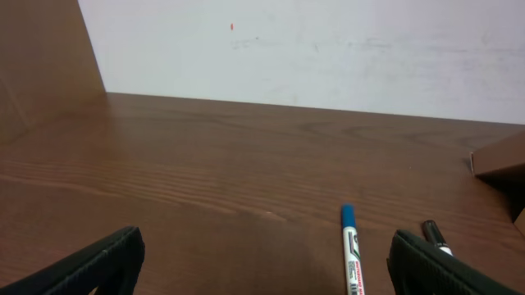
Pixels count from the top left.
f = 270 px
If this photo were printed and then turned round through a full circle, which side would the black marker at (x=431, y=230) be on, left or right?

Right

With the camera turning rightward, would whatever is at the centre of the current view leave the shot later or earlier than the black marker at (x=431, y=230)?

Earlier

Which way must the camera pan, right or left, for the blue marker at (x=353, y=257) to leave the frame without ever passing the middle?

Left

